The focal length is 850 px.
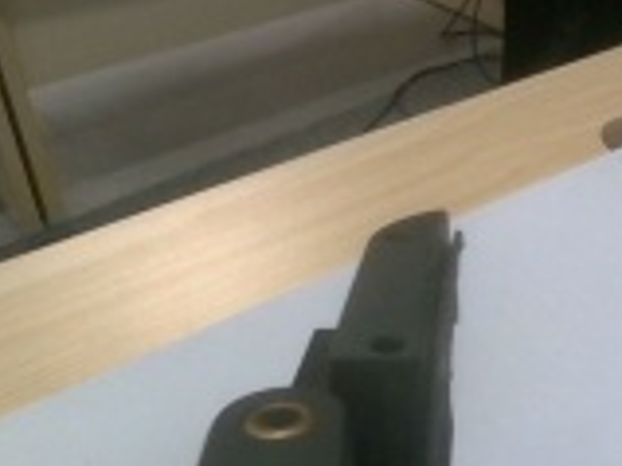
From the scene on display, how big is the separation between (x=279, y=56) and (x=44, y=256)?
1474 millimetres

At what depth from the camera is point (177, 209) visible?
36.3 centimetres

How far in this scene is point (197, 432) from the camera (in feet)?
0.783

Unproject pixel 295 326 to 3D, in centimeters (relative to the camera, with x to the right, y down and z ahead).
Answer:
(-0.4, 2.9, 26.9)

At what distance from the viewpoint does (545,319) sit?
261mm

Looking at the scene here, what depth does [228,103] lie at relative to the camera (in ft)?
5.676

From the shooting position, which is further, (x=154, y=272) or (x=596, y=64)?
(x=596, y=64)

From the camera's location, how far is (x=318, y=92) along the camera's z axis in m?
1.814

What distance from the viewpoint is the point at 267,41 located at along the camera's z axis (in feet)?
5.763

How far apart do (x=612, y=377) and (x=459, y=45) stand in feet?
5.812

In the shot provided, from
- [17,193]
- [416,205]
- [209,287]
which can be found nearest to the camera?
[209,287]

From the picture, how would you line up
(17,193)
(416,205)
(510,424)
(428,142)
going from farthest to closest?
(17,193)
(428,142)
(416,205)
(510,424)

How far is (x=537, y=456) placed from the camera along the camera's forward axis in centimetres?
22.0

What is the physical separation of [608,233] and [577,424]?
0.092 metres

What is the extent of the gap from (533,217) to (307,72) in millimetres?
1526

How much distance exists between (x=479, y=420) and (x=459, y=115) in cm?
21.2

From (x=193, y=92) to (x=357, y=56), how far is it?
1.217 feet

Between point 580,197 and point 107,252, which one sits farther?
point 107,252

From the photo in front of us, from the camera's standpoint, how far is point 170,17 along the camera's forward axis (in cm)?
144.0

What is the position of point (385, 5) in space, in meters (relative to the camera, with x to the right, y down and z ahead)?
(0.166, -0.496, 1.857)

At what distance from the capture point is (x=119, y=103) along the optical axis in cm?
160.7

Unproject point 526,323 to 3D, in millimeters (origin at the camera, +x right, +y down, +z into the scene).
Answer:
(68, 28, 261)

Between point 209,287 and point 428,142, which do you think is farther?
point 428,142
